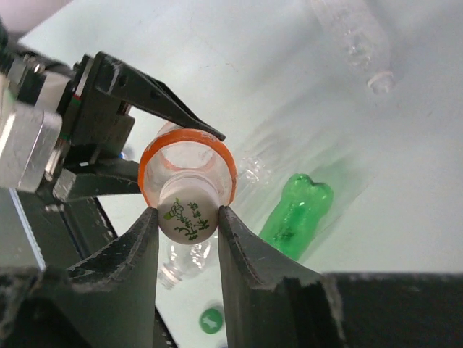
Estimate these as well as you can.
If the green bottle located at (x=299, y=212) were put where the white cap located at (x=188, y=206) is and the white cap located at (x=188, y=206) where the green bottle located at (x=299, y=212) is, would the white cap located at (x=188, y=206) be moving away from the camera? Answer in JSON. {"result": "yes"}
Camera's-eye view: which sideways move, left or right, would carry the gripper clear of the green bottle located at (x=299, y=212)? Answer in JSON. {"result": "left"}
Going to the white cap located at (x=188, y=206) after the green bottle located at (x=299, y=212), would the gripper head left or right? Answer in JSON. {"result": "left"}
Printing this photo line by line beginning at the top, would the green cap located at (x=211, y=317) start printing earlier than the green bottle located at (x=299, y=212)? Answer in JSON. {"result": "no"}
